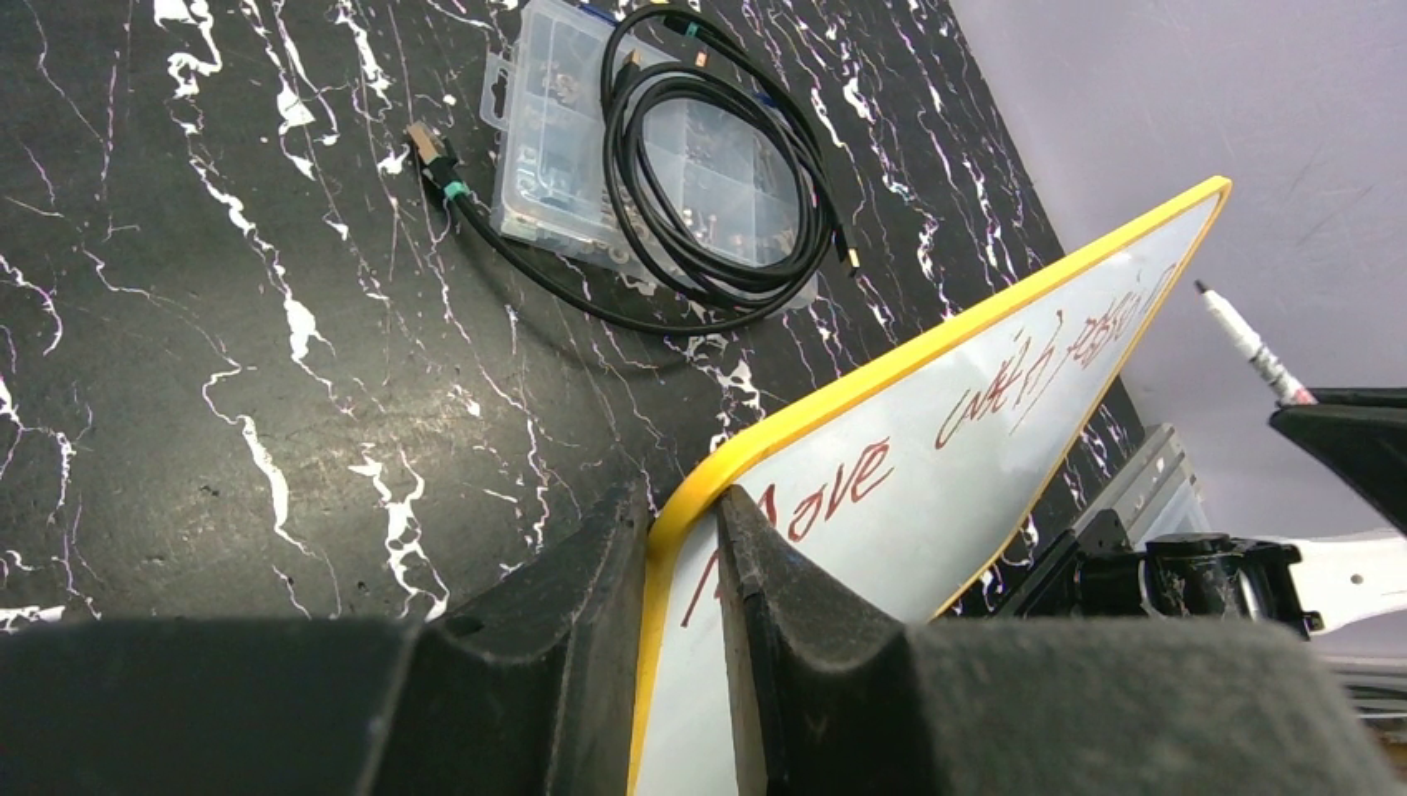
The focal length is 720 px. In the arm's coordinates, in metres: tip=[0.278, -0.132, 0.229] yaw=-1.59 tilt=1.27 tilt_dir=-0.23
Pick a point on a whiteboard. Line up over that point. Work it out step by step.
Whiteboard: pixel (896, 471)
Spot straight below the gripper: (679, 490)
Offset right in the picture ≈ 0.093 m
Offset up in the picture ≈ 0.020 m
Picture right, in the arm's axes = (cos(yaw), sin(yaw)) = (cos(-1.59), sin(-1.59)) = (-0.019, -1.000)
Picture up, in the arm's axes = (-sin(yaw), cos(yaw)) = (1.000, -0.019)
Move = offset right * picture right + offset up * picture up = 0.093 * (-0.019, -1.000) + 0.020 * (1.000, -0.019) = (0.018, -0.093) m
New position = tip + move = (0.278, -0.132) + (0.018, -0.093) = (0.296, -0.225) m
Distance to move = sqrt(0.018^2 + (-0.093)^2) = 0.095 m
Lined up before the move (within 0.02 m)? 0.095 >= 0.02, so no
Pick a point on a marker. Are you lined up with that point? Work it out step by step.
Marker: pixel (1291, 397)
Spot straight below the gripper: (679, 490)
Offset right in the picture ≈ 0.329 m
Offset up in the picture ≈ 0.079 m
Picture right, in the arm's axes = (cos(yaw), sin(yaw)) = (cos(-1.59), sin(-1.59)) = (-0.019, -1.000)
Picture up, in the arm's axes = (-sin(yaw), cos(yaw)) = (1.000, -0.019)
Move = offset right * picture right + offset up * picture up = 0.329 * (-0.019, -1.000) + 0.079 * (1.000, -0.019) = (0.073, -0.331) m
New position = tip + move = (0.278, -0.132) + (0.073, -0.331) = (0.351, -0.463) m
Distance to move = sqrt(0.073^2 + (-0.331)^2) = 0.339 m
Lined up (within 0.02 m)? 0.339 >= 0.02, so no
